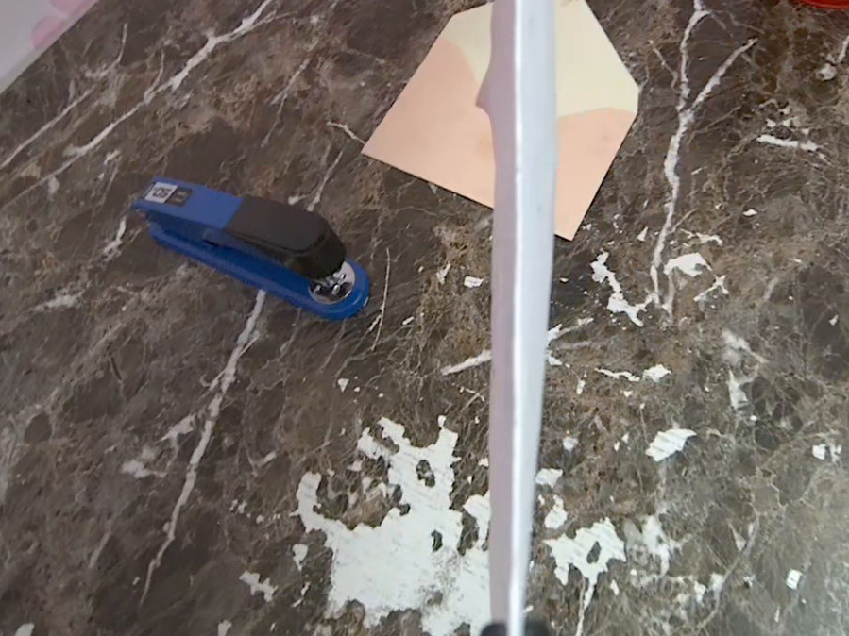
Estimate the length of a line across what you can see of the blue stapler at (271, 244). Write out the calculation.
Actual size: about 14.8 cm
Edge pixels: (146, 188), (368, 288)
Size in pixels = sqrt((368 - 146)^2 + (288 - 188)^2) = 243 px
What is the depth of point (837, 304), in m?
0.375
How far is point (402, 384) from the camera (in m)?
0.365
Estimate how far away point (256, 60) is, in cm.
48.8
